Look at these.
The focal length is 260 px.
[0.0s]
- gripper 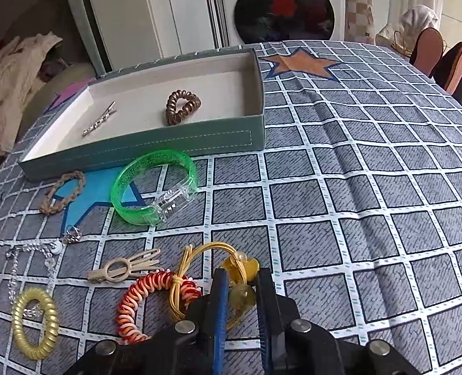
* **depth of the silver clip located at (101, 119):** 31.6 centimeters
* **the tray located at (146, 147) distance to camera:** 22.7 centimeters
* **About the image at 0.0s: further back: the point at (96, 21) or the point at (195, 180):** the point at (96, 21)
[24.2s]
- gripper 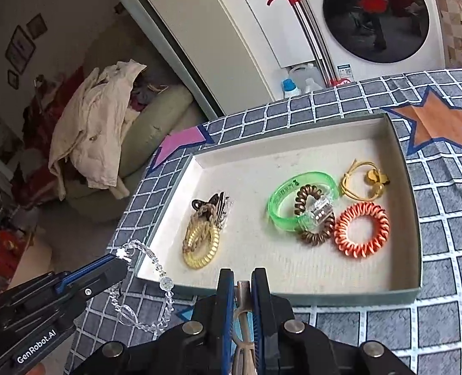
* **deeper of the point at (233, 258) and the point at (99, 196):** the point at (99, 196)
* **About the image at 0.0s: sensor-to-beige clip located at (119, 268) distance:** 16.4 centimeters
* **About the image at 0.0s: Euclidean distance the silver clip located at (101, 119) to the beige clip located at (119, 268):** 23.7 centimeters
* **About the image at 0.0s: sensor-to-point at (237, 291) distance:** 11.5 centimeters
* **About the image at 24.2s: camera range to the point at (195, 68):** 106.0 centimeters
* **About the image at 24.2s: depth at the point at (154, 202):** 44.1 centimeters
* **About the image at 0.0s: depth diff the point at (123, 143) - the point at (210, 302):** 14.0 centimeters
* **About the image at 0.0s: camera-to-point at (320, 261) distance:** 14.8 centimeters
